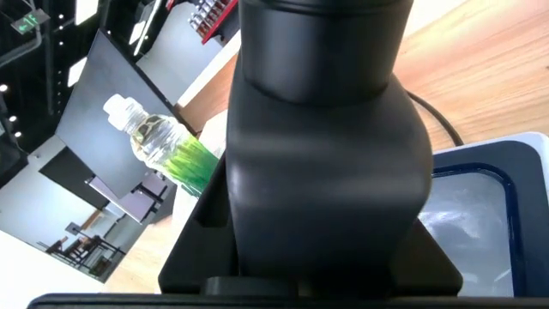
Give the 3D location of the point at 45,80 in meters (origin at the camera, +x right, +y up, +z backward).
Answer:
(-2.584, 0.858, -3.217)

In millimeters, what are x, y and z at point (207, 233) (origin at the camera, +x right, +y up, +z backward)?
(-18, -21, -79)

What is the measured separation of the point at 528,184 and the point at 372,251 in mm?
80

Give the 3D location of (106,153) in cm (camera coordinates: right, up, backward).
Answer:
(-46.9, 0.7, -79.9)

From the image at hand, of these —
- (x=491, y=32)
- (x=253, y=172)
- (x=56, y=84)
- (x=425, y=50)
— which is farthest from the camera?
(x=56, y=84)

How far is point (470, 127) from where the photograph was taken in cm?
22.5

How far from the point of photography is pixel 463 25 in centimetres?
32.0

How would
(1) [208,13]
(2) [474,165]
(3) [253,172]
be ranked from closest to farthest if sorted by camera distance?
(3) [253,172] → (2) [474,165] → (1) [208,13]

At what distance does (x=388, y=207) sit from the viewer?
0.053 m

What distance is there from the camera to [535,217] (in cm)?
9.6

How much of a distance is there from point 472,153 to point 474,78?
0.177 m

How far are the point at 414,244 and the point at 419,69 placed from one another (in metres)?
0.310

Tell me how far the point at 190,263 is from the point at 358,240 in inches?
1.62

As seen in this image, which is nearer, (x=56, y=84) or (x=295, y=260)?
(x=295, y=260)

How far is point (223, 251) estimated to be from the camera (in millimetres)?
74

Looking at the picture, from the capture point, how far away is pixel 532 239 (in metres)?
0.093

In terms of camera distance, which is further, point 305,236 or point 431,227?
point 431,227

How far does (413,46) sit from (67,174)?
9.458 feet

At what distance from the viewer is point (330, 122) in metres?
0.053

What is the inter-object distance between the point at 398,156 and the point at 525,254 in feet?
0.258

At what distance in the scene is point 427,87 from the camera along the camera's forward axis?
296 millimetres

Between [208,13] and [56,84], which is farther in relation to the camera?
[56,84]

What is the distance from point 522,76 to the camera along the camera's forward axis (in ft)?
0.717
